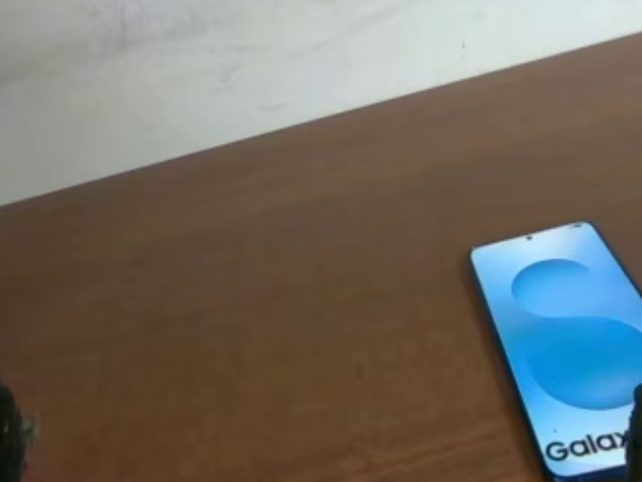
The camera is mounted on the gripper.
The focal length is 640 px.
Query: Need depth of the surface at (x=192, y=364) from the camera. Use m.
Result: approximately 0.385 m
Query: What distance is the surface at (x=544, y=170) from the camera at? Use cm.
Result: approximately 44.5 cm
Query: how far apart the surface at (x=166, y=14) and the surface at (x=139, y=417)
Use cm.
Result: approximately 36.6 cm
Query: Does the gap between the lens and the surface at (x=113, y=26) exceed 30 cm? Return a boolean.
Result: true
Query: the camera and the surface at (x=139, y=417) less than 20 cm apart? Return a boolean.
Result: false
